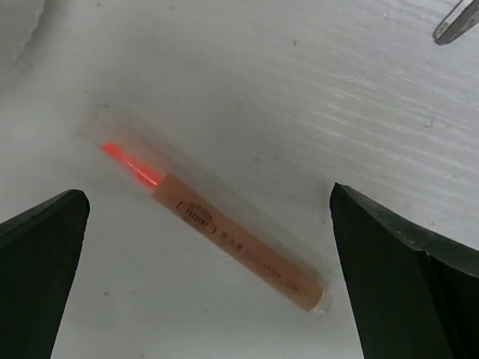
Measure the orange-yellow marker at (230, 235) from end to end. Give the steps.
Real size: about 10.6 cm
Opposite edges: (105, 143), (320, 301)
Size in the image = sqrt((320 - 105)^2 + (301 - 143)^2) = 267 px
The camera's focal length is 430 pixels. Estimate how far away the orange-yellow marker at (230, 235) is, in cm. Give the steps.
Distance from the camera = focal length * real size / size in the image = 430 * 10.6 / 267 = 17.1 cm
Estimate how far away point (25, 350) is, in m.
0.103
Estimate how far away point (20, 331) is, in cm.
10.0
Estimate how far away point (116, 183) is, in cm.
17.4
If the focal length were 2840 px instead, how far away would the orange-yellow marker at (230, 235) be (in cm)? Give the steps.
Distance from the camera = focal length * real size / size in the image = 2840 * 10.6 / 267 = 112.7 cm
